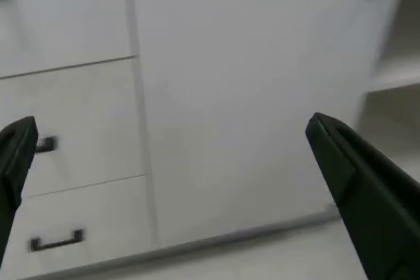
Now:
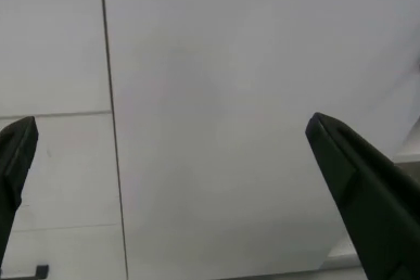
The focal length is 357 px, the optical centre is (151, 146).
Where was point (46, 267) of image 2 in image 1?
[80, 231]
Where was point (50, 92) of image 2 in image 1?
[85, 42]
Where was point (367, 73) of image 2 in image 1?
[334, 3]
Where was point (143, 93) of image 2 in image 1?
[160, 37]
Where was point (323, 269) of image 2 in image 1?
[334, 219]
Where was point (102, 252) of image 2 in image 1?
[131, 209]
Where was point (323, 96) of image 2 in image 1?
[303, 27]
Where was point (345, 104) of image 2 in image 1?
[321, 34]
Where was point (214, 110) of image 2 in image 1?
[217, 48]
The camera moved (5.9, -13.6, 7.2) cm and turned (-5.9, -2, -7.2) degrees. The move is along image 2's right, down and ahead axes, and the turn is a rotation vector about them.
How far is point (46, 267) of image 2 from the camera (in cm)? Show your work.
Match in image 1: (80, 231)
Lens distortion: small
Without the rotation = (80, 231) rotated by (5.9, 2, 7.2) degrees = (86, 184)
Parallax in y = 184 - 267 = -83 px
Pixels from centre = 184 - 146 = 38 px
Depth = (focal length * move down - pixels from centre * move ahead) / parallax = (357 * (-13.6) - 38 * 7.2) / (-83) = (-4855.2 - 273.6) / (-83) = -5128.8 / (-83) = 61.8 cm
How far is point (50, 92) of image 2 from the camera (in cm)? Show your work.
Match in image 1: (85, 42)
Lens distortion: small
Without the rotation = (85, 42) rotated by (5.9, 2, 7.2) degrees = (112, -6)
Parallax in y = -6 - 92 = -98 px
Pixels from centre = -6 - 146 = -152 px
Depth = (focal length * move down - pixels from centre * move ahead) / parallax = (357 * (-13.6) - (-152) * 7.2) / (-98) = (-4855.2 - (-1094.4)) / (-98) = -3760.8 / (-98) = 38.4 cm
